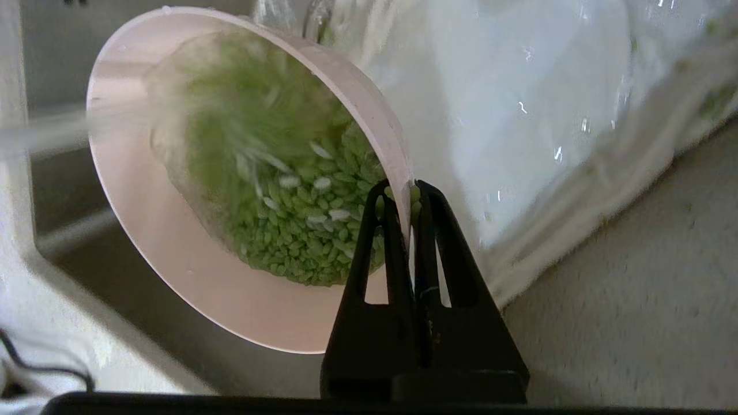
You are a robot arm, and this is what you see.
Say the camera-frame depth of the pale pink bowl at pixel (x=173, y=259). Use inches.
7.3
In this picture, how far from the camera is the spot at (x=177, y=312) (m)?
0.358
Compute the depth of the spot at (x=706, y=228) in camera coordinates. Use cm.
22.1
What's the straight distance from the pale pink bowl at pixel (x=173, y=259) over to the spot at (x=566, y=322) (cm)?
27.2
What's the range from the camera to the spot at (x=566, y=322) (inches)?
11.1
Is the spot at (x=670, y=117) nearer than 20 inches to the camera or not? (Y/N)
Y
